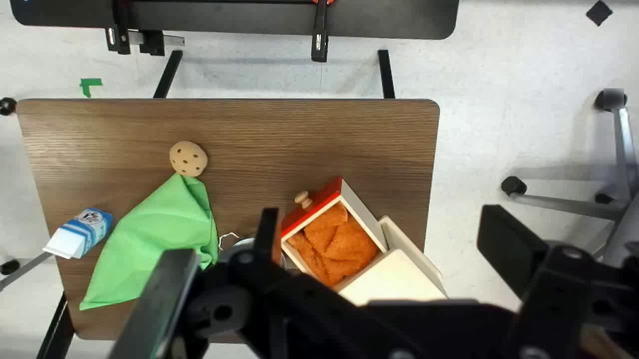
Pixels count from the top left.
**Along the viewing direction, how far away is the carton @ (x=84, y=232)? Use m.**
That's 0.520 meters.

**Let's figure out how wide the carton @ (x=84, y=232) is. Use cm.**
My estimate is 5.0 centimeters.

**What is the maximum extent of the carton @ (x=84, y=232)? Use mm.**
It comes to about 94 millimeters.

